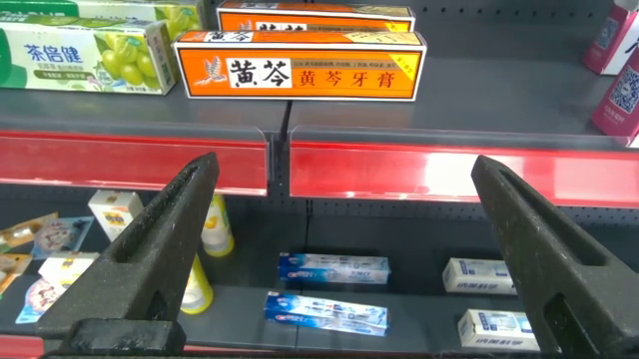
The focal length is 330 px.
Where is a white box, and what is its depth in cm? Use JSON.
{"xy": [473, 275], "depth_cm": 58.0}
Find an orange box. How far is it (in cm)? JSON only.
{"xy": [285, 65], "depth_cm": 25.3}
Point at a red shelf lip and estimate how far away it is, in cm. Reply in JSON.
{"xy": [380, 171], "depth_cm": 24.2}
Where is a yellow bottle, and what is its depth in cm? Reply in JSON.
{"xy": [198, 293], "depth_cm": 53.7}
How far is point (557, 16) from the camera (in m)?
0.444
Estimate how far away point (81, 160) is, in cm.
24.5
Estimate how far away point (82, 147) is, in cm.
24.0
